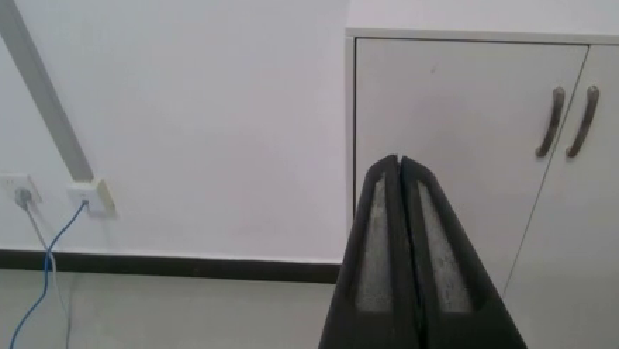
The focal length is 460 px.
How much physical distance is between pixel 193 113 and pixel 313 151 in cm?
25.2

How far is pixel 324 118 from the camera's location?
937 mm

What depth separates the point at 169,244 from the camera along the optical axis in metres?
1.237

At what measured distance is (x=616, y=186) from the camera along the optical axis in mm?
594

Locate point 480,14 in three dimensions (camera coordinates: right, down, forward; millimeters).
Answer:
(197, -184, 521)

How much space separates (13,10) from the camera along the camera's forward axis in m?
0.875

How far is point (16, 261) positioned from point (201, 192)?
625mm

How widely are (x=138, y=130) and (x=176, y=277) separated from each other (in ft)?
1.564

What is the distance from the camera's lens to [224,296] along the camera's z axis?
4.078 feet

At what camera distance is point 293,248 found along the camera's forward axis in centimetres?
119.7

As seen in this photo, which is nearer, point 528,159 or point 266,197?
point 528,159

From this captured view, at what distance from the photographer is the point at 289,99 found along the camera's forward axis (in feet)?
3.014

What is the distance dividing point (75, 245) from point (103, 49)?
60.5cm

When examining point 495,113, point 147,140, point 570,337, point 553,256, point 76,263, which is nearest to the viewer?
point 495,113

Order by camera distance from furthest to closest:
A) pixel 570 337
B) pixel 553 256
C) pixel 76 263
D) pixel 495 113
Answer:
pixel 76 263, pixel 570 337, pixel 553 256, pixel 495 113

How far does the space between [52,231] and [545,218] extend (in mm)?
1168

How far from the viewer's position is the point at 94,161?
1.081 metres

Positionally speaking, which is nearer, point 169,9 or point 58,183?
point 169,9

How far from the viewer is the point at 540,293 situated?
75.9 cm

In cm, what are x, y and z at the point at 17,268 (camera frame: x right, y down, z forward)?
(-80.1, 26.0, 135.9)

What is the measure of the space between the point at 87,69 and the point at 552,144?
32.76 inches

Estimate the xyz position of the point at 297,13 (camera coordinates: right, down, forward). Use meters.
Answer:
(-0.019, -0.276, 0.813)

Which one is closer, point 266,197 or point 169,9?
point 169,9
